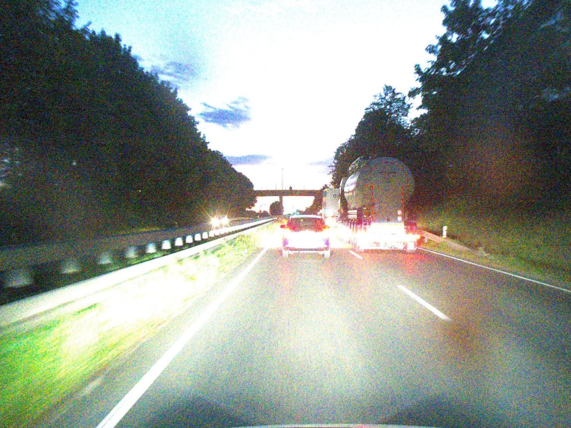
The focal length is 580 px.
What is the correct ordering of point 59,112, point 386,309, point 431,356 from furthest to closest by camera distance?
point 59,112 → point 386,309 → point 431,356

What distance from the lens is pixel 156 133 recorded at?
6038cm

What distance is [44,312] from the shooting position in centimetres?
564

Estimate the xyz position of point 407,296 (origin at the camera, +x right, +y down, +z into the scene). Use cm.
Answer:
(228, 148, 1069)

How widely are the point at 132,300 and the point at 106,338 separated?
107 centimetres

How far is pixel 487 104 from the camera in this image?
2598 centimetres

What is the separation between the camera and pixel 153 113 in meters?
56.1

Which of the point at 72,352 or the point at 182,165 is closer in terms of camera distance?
the point at 72,352

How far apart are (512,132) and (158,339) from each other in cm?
2254

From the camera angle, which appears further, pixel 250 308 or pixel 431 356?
pixel 250 308

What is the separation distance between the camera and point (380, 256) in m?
20.6

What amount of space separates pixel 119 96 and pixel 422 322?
1674 inches

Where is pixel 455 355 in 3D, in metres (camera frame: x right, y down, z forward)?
(1.86, 1.48, 6.26)

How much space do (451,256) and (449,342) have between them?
14.8 m

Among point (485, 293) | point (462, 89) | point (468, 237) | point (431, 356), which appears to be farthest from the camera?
point (468, 237)

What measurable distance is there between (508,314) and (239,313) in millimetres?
4164

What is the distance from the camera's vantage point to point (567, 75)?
24.8 metres

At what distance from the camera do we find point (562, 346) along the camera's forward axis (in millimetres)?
6746

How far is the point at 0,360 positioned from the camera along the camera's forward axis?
4139 mm

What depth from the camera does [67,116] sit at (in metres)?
36.8

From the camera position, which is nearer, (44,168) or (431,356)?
(431,356)

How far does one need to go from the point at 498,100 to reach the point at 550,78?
9.25 feet

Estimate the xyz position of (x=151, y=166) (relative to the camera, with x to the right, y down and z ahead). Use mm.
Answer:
(-13616, -4587, 59428)
